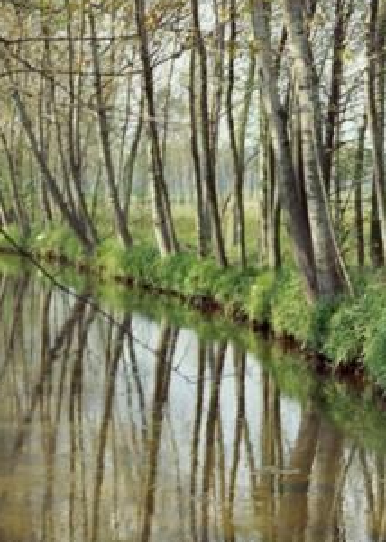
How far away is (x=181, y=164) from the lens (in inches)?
2849

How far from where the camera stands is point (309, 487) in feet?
39.5

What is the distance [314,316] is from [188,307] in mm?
7397

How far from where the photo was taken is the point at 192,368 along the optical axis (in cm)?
1894

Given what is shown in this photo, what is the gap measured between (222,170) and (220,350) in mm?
55154

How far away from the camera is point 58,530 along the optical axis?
33.6 feet

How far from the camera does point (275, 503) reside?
11.4 metres

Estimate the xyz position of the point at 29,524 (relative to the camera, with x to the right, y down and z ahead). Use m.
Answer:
(-1.40, 2.16, 10.38)

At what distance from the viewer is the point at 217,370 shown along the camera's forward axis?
61.2ft

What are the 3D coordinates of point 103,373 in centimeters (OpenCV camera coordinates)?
(-142, 163, 1922)

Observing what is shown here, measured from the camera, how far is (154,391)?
57.2ft

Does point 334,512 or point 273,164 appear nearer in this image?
point 334,512

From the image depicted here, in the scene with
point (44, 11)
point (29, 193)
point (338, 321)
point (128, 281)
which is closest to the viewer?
point (44, 11)

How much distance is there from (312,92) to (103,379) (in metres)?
5.63

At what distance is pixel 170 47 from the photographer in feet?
103

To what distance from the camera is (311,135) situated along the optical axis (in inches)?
746

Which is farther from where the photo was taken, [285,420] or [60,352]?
[60,352]

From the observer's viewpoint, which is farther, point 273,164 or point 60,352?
point 273,164

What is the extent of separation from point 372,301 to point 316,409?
3.03 m

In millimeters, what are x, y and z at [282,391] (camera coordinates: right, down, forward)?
(1233, 1665, 16869)

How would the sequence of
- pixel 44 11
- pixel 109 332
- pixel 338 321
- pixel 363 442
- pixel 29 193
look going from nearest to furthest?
pixel 44 11, pixel 363 442, pixel 338 321, pixel 109 332, pixel 29 193

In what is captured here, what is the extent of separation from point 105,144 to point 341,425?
60.3 feet

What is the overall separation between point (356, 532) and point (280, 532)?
0.66 metres
